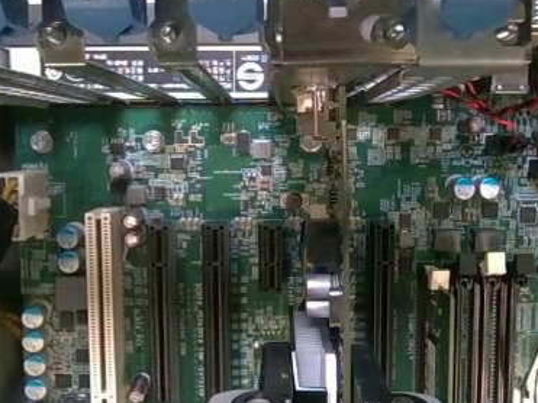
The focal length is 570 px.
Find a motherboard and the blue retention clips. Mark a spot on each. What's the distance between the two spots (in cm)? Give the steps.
Motherboard: at (492, 194), depth ≈ 20.7 cm
Blue retention clips: at (102, 5), depth ≈ 8.9 cm
Gap in the image plane ≈ 11.1 cm
Depth gap = 20.7 - 8.9 = 11.8 cm
Total distance = sqrt(gap in the image plane^2 + depth gap^2) = sqrt(11.1^2 + 11.8^2) = 16.2 cm
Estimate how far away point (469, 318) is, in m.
0.217
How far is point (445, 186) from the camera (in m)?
0.215
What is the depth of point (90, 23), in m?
0.092
